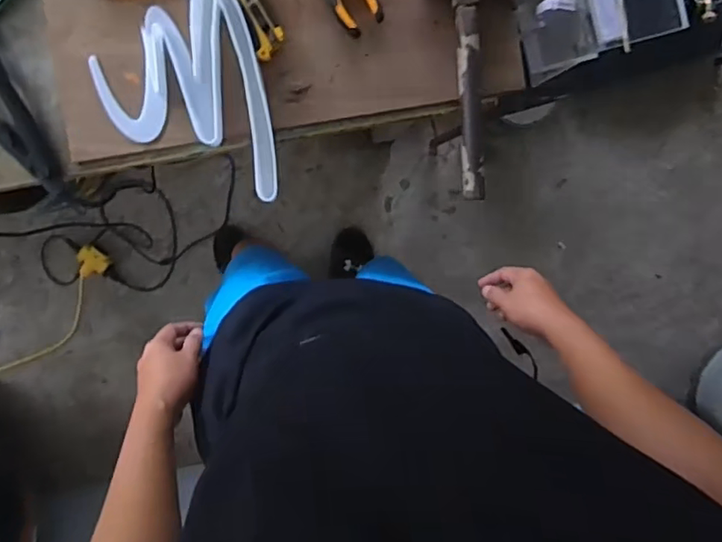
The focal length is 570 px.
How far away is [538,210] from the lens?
1.506 metres

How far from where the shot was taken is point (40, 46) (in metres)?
0.692

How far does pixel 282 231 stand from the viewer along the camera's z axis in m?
1.487

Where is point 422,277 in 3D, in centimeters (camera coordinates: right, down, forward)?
(16.3, 1.1, 155.4)

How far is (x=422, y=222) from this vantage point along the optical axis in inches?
60.02

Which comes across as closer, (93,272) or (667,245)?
(93,272)

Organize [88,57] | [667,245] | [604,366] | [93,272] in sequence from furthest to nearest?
[667,245]
[93,272]
[88,57]
[604,366]

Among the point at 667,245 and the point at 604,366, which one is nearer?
the point at 604,366

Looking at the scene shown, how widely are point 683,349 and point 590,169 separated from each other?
0.540 metres

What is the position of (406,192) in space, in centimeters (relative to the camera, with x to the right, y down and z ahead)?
(11.8, -21.1, 149.7)

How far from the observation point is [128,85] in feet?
2.306

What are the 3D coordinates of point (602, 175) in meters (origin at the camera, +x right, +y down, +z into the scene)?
(0.630, -0.256, 1.520)

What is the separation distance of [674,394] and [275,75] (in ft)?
4.662

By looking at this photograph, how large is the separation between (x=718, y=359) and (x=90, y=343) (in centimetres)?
163.1

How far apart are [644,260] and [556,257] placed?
9.71 inches

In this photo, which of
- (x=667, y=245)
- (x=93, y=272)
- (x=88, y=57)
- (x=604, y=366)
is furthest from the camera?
(x=667, y=245)

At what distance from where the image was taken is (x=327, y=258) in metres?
1.534

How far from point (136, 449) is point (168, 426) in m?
0.047

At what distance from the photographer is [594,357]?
0.611 meters

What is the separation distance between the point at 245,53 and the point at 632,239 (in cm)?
126.6

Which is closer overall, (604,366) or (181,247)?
(604,366)

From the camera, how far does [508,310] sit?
0.717 metres

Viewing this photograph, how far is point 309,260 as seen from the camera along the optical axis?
1530 millimetres
